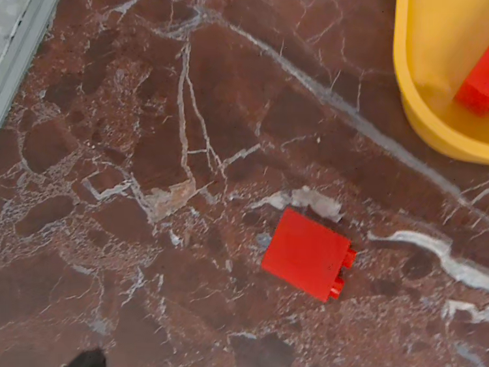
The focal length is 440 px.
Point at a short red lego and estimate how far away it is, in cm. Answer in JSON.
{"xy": [308, 257], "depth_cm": 22.7}
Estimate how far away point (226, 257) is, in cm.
26.3
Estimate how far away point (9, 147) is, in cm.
29.6
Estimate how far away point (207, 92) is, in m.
0.290
